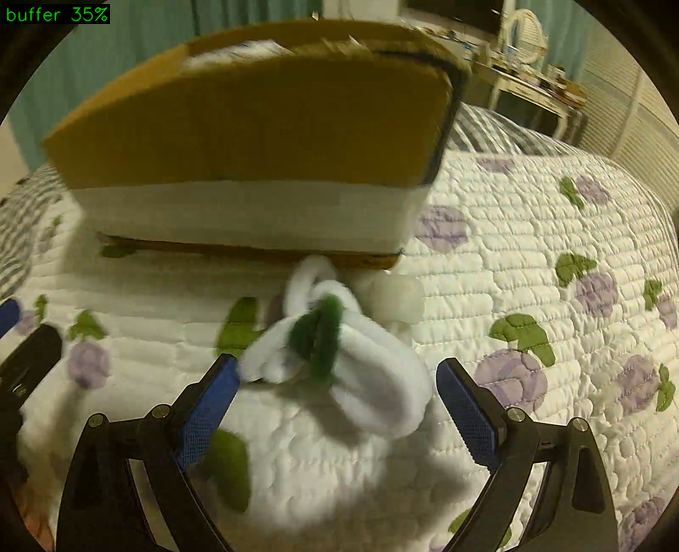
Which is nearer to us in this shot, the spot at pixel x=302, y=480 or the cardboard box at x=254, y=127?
The cardboard box at x=254, y=127.
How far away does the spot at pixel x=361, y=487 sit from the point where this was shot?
The spot at pixel x=361, y=487 sits about 87 mm away.
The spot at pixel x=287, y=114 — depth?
Depth: 61 mm.
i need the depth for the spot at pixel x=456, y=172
I'd estimate 192 mm.
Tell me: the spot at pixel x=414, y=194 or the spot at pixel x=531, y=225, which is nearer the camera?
The spot at pixel x=414, y=194.
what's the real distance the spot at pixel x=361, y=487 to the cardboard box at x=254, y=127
139 mm or so.
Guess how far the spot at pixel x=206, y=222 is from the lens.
102 mm.
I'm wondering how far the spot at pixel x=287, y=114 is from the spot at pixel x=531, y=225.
roughly 193 mm
